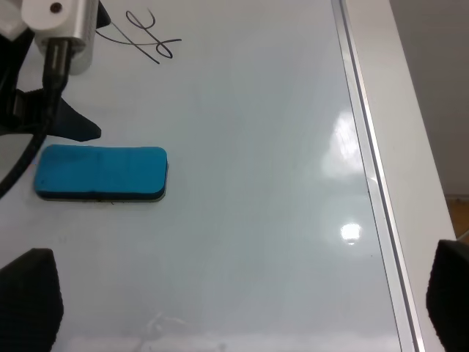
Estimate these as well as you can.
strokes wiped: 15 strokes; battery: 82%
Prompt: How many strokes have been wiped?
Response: 15 strokes

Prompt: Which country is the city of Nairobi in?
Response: Nairobi is in Kenya.

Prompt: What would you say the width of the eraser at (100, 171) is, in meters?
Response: Just about 0.047m.

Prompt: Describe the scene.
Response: A glossy white board fills most of the view, with a blue and black block resting on it and some dark scribbled lines near the top. Black gripper parts show at the lower left and right edges, and a dark and light mechanical part with a cable is at the upper left. Light reflects off the board's surface on the right.

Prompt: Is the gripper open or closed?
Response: The gripper is open.

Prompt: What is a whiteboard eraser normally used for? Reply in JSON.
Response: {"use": "wiping marker off a whiteboard"}

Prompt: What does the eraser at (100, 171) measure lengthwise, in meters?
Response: Around 0.108m, longest side.

